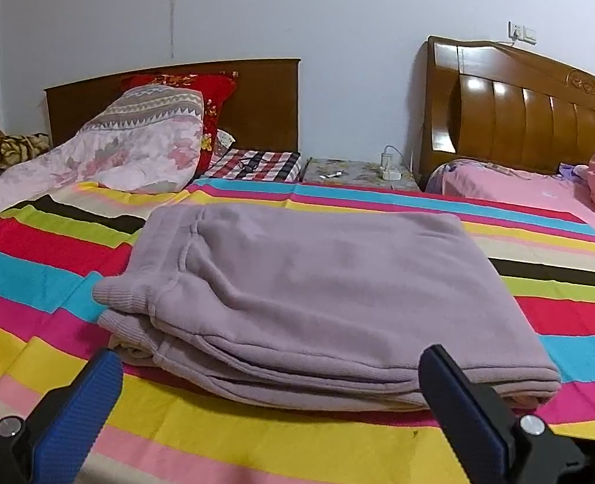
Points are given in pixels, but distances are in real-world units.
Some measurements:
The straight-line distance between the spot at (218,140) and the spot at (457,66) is 1.12m.
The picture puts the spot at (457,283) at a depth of 0.27m.
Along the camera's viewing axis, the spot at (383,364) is 0.19m out.
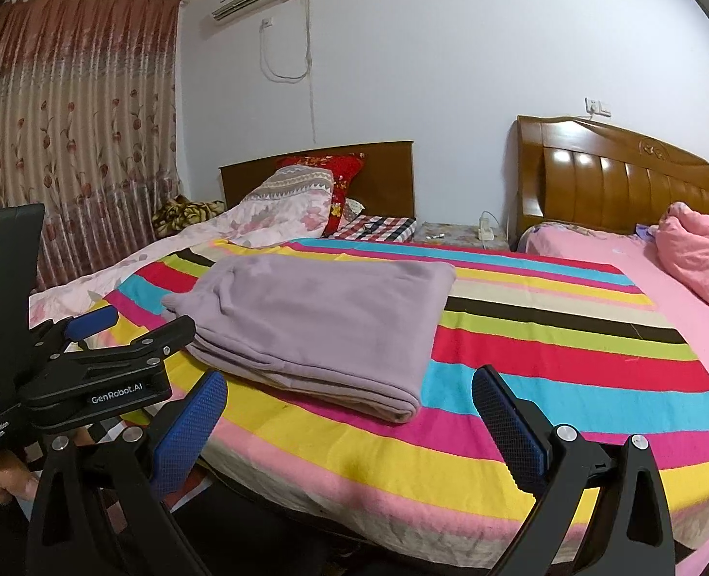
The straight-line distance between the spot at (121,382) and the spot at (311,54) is 2.06m.
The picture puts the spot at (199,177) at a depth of 2.17m.
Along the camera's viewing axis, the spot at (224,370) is 0.26m out.
